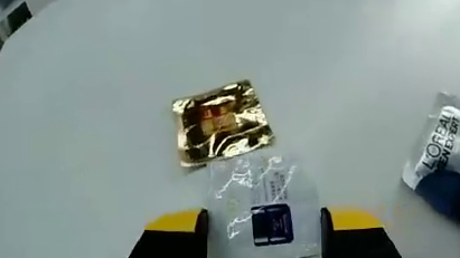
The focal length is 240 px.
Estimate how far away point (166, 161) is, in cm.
14.8
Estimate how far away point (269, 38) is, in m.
0.23
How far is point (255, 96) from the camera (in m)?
0.18
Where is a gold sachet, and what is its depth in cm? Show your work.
Position in the image: (222, 122)
Opposite edges: (177, 136), (262, 110)
Size in the image = √((262 - 177)² + (136 - 110)²) = 89 px
Physical size ≈ 6.3 cm
Depth = focal length × physical size / size in the image = 240 × 6.3 / 89 = 17.0 cm
